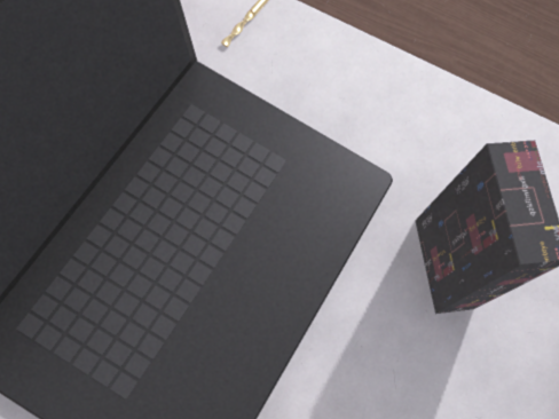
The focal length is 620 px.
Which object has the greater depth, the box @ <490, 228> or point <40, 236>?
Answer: Point <40, 236>
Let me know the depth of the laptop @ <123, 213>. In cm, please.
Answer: ~57.0 cm
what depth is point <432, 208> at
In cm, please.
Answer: ~56.6 cm
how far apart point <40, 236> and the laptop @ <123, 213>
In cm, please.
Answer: ~7.3 cm
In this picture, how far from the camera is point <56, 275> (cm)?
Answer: ~54.3 cm
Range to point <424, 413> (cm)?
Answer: ~54.7 cm
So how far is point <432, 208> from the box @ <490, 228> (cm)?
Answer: ~10.9 cm
